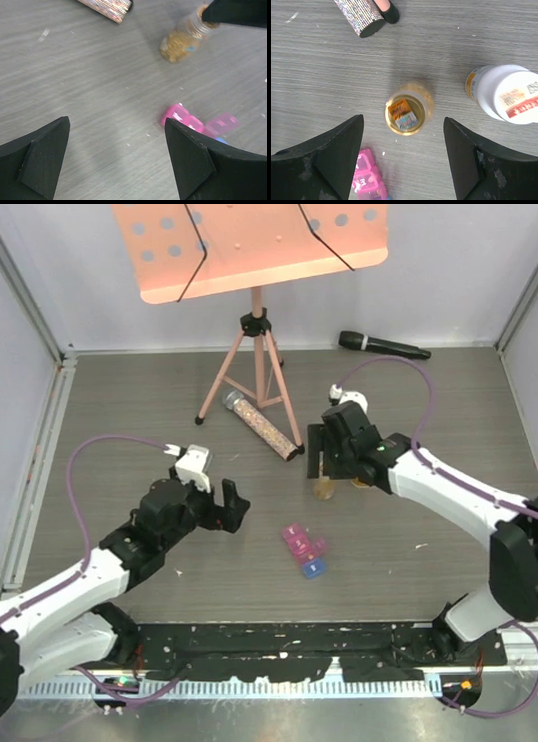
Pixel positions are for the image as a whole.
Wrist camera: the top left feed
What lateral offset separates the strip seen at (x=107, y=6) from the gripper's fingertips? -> 1.6cm to the left, approximately.
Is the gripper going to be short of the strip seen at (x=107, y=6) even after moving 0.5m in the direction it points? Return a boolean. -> False
